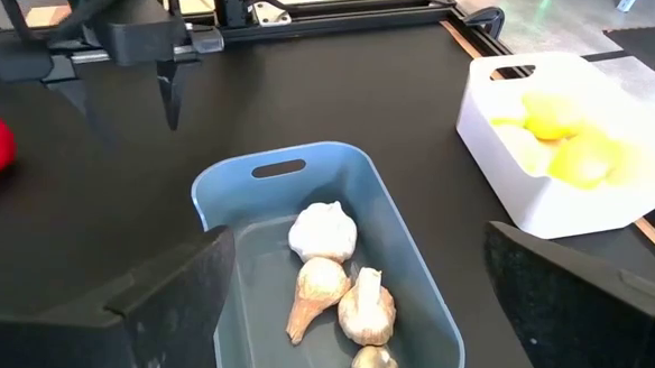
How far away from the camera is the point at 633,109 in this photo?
36.4cm

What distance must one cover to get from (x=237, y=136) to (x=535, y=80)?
0.364 meters

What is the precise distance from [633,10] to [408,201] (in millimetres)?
3352

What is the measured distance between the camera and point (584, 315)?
0.225 feet

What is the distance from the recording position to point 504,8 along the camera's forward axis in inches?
104.92

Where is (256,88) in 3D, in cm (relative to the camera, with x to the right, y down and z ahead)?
(-9.8, -13.1, 49.7)

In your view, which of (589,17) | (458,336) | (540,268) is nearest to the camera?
(540,268)

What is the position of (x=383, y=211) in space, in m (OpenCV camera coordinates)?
(0.042, 0.021, 0.282)

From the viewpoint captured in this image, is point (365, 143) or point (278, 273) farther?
point (365, 143)

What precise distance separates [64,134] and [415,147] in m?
0.418

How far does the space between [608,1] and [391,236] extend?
3.506 m

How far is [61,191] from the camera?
1.208 feet

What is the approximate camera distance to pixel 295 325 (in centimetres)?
27.4

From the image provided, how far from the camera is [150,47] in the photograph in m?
0.266

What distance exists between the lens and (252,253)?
1.069 feet

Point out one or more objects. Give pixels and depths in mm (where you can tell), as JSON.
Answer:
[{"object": "blue-grey basket", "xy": [324, 274], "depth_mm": 279}, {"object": "white basket", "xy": [565, 139]}]

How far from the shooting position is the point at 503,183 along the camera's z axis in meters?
0.368

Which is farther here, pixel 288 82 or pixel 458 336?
pixel 288 82
